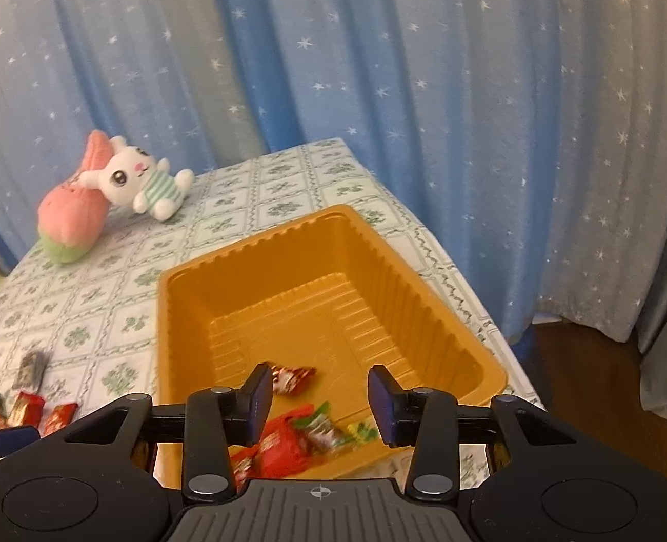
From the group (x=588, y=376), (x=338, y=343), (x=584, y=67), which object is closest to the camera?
(x=338, y=343)

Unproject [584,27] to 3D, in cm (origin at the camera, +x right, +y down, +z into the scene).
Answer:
(57.0, -55.0, 59.7)

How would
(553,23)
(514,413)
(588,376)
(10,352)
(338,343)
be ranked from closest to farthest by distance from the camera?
(514,413)
(338,343)
(10,352)
(553,23)
(588,376)

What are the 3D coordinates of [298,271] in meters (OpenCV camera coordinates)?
(-0.037, 0.001, 0.399)

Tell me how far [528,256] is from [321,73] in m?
0.679

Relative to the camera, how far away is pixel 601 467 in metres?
0.052

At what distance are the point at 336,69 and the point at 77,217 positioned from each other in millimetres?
567

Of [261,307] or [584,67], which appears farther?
[584,67]

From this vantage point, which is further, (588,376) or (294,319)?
(588,376)

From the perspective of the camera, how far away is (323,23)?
25.64 inches

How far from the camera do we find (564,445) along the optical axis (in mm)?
62

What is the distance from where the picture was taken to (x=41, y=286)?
21.45 inches

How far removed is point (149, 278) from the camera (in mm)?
475

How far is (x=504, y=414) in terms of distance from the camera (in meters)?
0.079

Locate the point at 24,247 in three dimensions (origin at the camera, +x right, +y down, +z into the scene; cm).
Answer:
(-116.0, -10.0, 110.4)

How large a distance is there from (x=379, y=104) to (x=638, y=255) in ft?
2.728

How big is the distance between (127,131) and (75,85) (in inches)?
9.16

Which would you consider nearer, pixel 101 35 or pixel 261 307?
pixel 261 307

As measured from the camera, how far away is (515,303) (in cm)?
98.4

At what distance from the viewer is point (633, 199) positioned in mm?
782

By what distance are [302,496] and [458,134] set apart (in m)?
0.851

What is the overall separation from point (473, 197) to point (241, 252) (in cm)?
66.3

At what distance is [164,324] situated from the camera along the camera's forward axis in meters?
0.302
